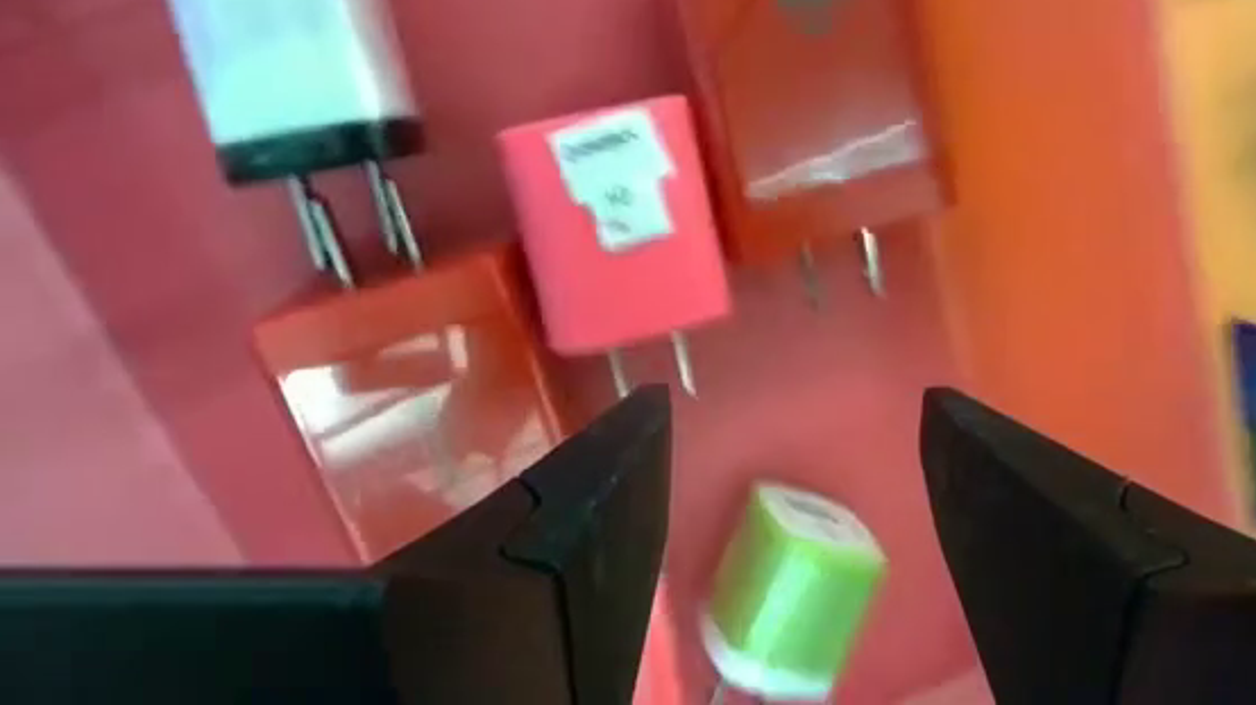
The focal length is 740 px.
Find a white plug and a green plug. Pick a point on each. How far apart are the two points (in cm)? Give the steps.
White plug: pixel (286, 55), depth ≈ 10.7 cm
Green plug: pixel (790, 585), depth ≈ 14.7 cm
Gap in the image plane ≈ 12.1 cm
Depth gap = 14.7 - 10.7 = 4.0 cm
Total distance = sqrt(gap in the image plane^2 + depth gap^2) = sqrt(12.1^2 + 4.0^2) = 12.7 cm
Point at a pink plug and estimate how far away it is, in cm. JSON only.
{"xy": [615, 223], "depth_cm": 11.8}
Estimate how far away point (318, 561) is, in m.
0.156
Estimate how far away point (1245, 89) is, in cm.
17.1
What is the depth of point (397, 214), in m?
0.125
